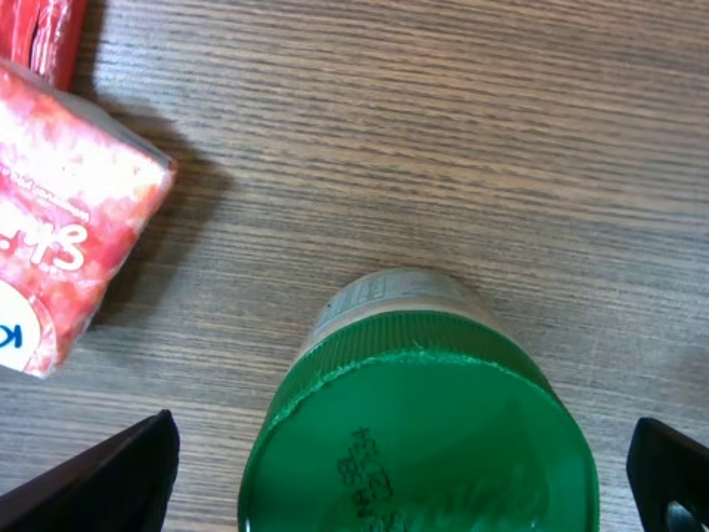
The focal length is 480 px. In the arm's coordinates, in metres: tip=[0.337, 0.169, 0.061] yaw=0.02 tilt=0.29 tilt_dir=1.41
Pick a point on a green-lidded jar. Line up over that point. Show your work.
Green-lidded jar: pixel (423, 438)
Where the gripper would land: (401, 440)
Error right in the picture ≈ 0.002 m
Error up in the picture ≈ 0.008 m
Picture right, in the arm's axes = (cos(yaw), sin(yaw)) = (cos(0.02), sin(0.02)) = (1.000, 0.020)
Picture up, in the arm's axes = (-sin(yaw), cos(yaw)) = (-0.020, 1.000)
Move = error right × picture right + error up × picture up = 0.002 × (1.000, 0.020) + 0.008 × (-0.020, 1.000) = (0.002, 0.008) m
Target = tip + move = (0.337, 0.169) + (0.002, 0.008) = (0.339, 0.177) m
Length of the move = √(0.002² + 0.008²) = 0.008 m
Lined up before moving (within 0.02 m)? 0.008 < 0.02, so yes
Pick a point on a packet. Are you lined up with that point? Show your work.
Packet: pixel (55, 182)
Where the gripper would land: (401, 440)
Error right in the picture ≈ -0.089 m
Error up in the picture ≈ 0.051 m
Picture right, in the arm's axes = (cos(yaw), sin(yaw)) = (cos(0.02), sin(0.02)) = (1.000, 0.020)
Picture up, in the arm's axes = (-sin(yaw), cos(yaw)) = (-0.020, 1.000)
Move = error right × picture right + error up × picture up = -0.089 × (1.000, 0.020) + 0.051 × (-0.020, 1.000) = (-0.090, 0.049) m
Target = tip + move = (0.337, 0.169) + (-0.090, 0.049) = (0.247, 0.218) m
Length of the move = √((-0.090)² + 0.049²) = 0.102 m
Lined up (within 0.02 m)? 0.102 ≥ 0.02, so no
